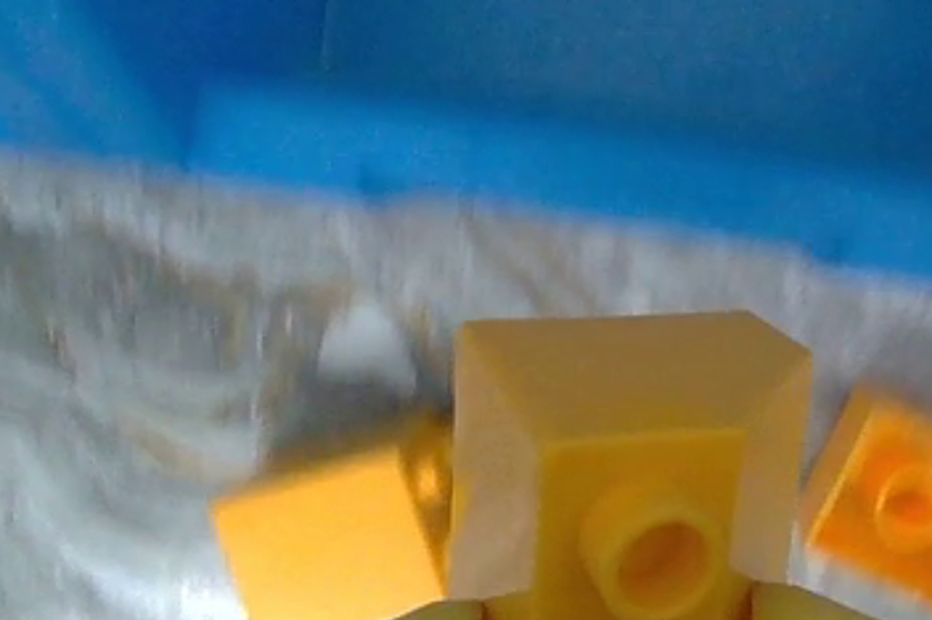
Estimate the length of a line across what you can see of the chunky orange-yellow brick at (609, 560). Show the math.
Physical size ≈ 3.1 cm
Endpoints: (453, 558), (784, 563)
Apparent size = sqrt((784 - 453)^2 + (563 - 558)^2) = 331 px
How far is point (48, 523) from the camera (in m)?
0.23
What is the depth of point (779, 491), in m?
0.09
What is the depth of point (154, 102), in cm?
14.4
